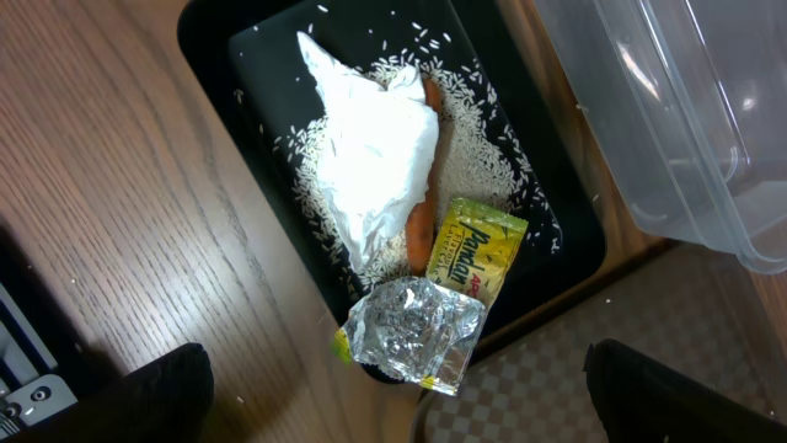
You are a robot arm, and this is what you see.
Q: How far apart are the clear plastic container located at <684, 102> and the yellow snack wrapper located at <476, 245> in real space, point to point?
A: It's about 141 mm.
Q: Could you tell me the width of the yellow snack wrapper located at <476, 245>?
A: It measures about 52 mm.
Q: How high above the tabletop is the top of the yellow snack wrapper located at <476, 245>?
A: It reaches 38 mm.
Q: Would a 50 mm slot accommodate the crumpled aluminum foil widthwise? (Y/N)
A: N
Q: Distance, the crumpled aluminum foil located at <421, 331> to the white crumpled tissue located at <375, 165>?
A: Roughly 110 mm in a straight line.
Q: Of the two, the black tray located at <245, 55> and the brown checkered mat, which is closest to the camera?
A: Looks like the black tray.
